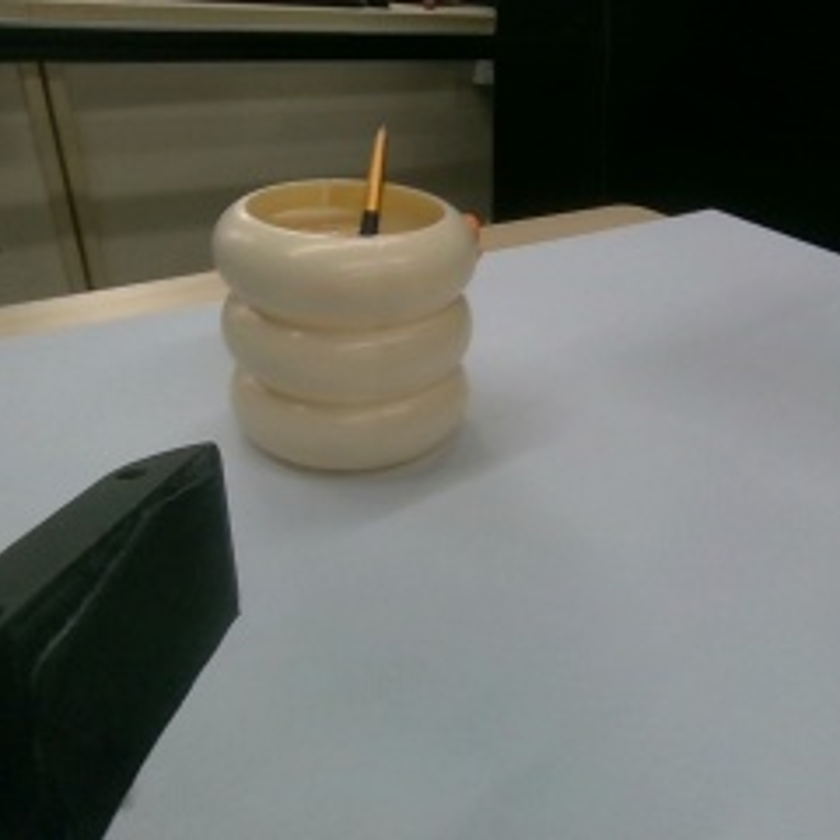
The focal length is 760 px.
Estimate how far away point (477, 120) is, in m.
1.89
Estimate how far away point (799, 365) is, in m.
0.44
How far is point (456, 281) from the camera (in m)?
0.29
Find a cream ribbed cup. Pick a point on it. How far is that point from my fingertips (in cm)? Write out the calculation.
Where the fingertips would meet: at (579, 471), depth ≈ 11.4 cm
Cream ribbed cup: at (348, 323), depth ≈ 27.5 cm
Ahead = object depth - fingertip depth = 27.5 - 11.4 = 16.1 cm
Right of the fingertips ≈ -7.0 cm
Down from the fingertips ≈ -4.3 cm
Total distance = √(ahead² + right² + down²) = √(16.1² + (-7.0)² + (-4.3)²) = 18.1 cm
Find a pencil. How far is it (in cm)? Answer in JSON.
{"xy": [369, 218], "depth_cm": 32.2}
